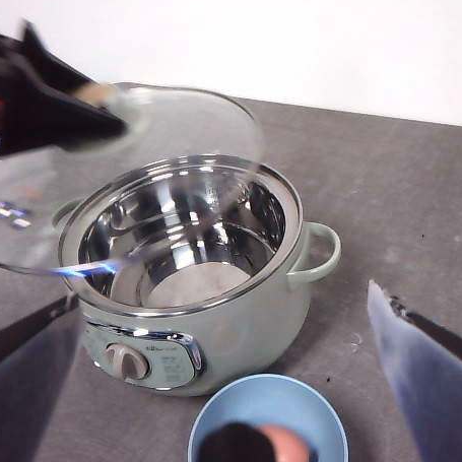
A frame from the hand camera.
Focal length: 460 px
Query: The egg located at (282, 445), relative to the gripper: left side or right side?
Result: Right.
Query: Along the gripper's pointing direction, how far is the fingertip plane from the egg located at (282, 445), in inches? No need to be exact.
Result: ~7 inches.
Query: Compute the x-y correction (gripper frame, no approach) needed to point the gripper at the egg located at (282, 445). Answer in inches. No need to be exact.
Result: Right by 2 inches, down by 10 inches.
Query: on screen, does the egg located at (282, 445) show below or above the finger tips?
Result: Below.
